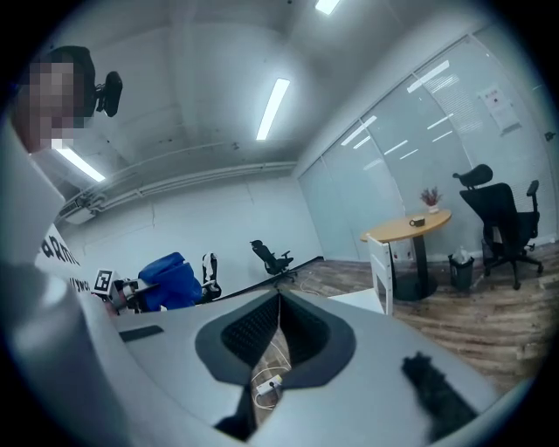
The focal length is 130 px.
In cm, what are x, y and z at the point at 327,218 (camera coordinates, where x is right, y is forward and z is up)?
(107.6, 302.1, 15.0)

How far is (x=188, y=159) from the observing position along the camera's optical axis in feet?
8.27

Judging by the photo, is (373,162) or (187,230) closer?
(373,162)

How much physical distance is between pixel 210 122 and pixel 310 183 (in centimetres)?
270.0

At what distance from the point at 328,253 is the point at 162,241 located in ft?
13.45

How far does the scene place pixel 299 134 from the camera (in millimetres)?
2891

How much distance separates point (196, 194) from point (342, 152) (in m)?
3.36

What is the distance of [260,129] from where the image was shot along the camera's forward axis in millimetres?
1976

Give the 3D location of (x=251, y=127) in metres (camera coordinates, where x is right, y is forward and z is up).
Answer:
(-0.739, 2.709, 2.349)

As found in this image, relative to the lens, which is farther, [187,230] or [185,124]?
[187,230]

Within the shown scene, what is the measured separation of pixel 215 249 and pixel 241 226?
810 mm

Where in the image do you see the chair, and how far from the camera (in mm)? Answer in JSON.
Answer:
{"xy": [381, 267], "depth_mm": 589}

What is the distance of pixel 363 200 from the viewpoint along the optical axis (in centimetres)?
205.3

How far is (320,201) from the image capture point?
307.3 cm

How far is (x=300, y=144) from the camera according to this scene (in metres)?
3.03

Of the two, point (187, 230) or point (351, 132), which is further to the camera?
point (187, 230)

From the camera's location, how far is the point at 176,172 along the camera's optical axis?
2.69 meters

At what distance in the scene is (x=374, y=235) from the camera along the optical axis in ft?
3.74

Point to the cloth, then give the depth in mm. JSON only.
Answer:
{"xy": [172, 282], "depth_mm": 238}
